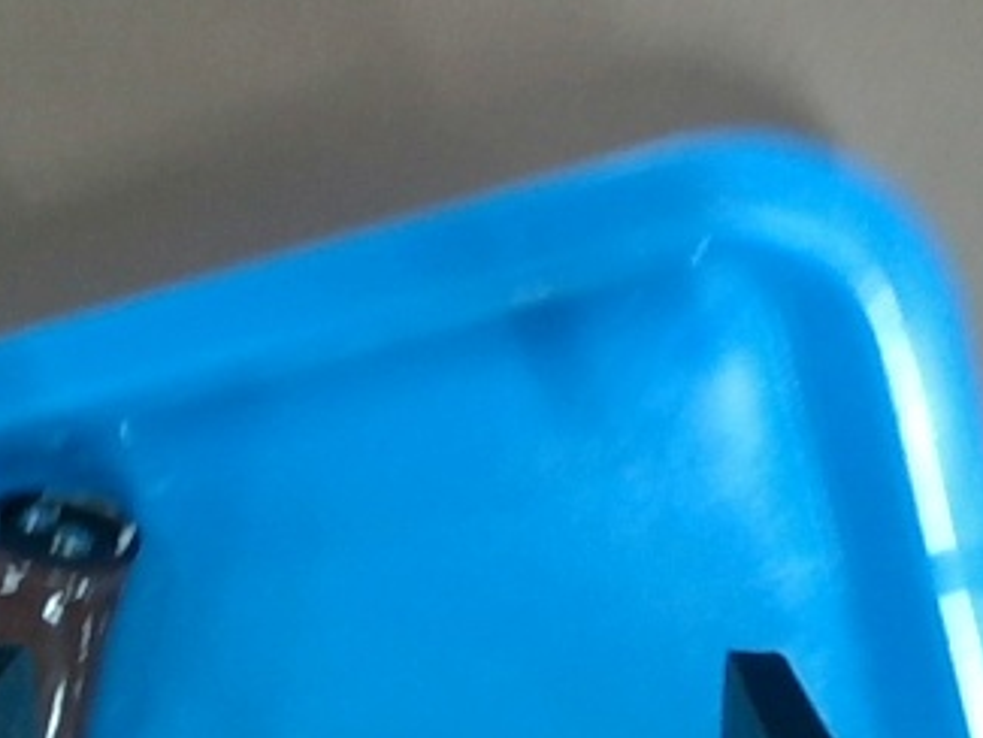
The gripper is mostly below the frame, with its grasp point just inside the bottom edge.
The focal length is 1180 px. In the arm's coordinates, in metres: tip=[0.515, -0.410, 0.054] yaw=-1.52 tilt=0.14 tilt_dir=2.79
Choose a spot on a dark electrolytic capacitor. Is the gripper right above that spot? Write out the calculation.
Dark electrolytic capacitor: pixel (49, 548)
Where the gripper would land: (412, 541)
Offset right in the picture ≈ -0.062 m
Offset up in the picture ≈ 0.006 m
Picture right, in the arm's axes = (cos(yaw), sin(yaw)) = (cos(-1.52), sin(-1.52)) = (0.051, -0.999)
Picture up, in the arm's axes = (-sin(yaw), cos(yaw)) = (0.999, 0.051)
Move = offset right · picture right + offset up · picture up = -0.062 · (0.051, -0.999) + 0.006 · (0.999, 0.051) = (0.003, 0.062) m
New position = tip + move = (0.515, -0.410) + (0.003, 0.062) = (0.518, -0.348) m
Length of the move = √(0.003² + 0.062²) = 0.062 m
Lined up (within 0.02 m)? 0.062 ≥ 0.02, so no
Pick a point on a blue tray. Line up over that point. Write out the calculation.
Blue tray: pixel (473, 473)
Where the gripper would land: (412, 541)
Offset right in the picture ≈ 0.012 m
Offset up in the picture ≈ 0.013 m
Picture right, in the arm's axes = (cos(yaw), sin(yaw)) = (cos(-1.52), sin(-1.52)) = (0.051, -0.999)
Picture up, in the arm's axes = (-sin(yaw), cos(yaw)) = (0.999, 0.051)
Move = offset right · picture right + offset up · picture up = 0.012 · (0.051, -0.999) + 0.013 · (0.999, 0.051) = (0.014, -0.011) m
New position = tip + move = (0.515, -0.410) + (0.014, -0.011) = (0.529, -0.421) m
Length of the move = √(0.014² + (-0.011)²) = 0.018 m
Already lined up (within 0.02 m)? 0.018 < 0.02, so yes
